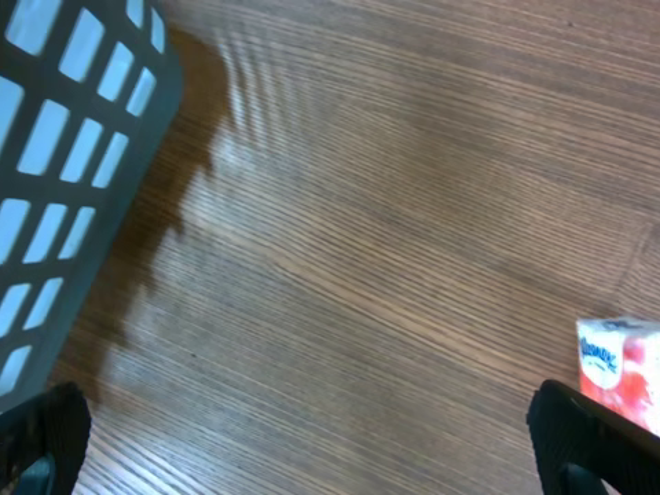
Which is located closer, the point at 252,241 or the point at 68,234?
the point at 68,234

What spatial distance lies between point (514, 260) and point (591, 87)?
0.305 ft

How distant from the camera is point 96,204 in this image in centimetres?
20.3

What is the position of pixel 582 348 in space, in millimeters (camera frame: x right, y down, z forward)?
(117, 47, 211)

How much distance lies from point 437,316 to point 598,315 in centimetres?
7.6

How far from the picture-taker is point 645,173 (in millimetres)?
219

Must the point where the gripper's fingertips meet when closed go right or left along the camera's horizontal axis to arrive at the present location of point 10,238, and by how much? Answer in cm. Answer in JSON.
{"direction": "left", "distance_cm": 11.2}

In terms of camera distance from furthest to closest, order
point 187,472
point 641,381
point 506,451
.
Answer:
point 187,472
point 506,451
point 641,381

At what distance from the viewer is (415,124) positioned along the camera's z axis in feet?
0.766

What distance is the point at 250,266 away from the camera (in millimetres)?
242

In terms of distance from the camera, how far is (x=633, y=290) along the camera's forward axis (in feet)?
0.715

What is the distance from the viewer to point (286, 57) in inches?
9.59

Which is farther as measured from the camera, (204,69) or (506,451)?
(204,69)

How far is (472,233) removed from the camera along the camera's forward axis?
8.99 inches

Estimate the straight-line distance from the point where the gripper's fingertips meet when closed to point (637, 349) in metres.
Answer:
0.143

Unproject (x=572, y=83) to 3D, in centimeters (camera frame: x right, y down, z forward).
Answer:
(12.0, -8.1, 22.4)

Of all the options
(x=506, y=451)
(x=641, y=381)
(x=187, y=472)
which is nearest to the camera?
(x=641, y=381)

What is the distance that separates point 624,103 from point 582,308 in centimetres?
10.2

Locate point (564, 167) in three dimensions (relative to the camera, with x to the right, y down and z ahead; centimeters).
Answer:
(11.5, -4.0, 22.4)

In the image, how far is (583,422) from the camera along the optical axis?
0.079 meters

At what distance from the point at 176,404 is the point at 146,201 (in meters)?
0.116

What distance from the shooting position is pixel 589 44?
22.4 centimetres

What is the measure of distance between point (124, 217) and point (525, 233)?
0.217 meters

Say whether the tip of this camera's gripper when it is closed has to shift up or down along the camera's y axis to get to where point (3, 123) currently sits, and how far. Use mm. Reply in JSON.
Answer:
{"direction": "up", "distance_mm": 72}

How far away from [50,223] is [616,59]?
0.888ft

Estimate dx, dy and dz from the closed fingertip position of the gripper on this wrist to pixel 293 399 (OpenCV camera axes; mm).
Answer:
(-15, 47, 142)

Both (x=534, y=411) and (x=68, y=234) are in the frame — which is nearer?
(x=534, y=411)
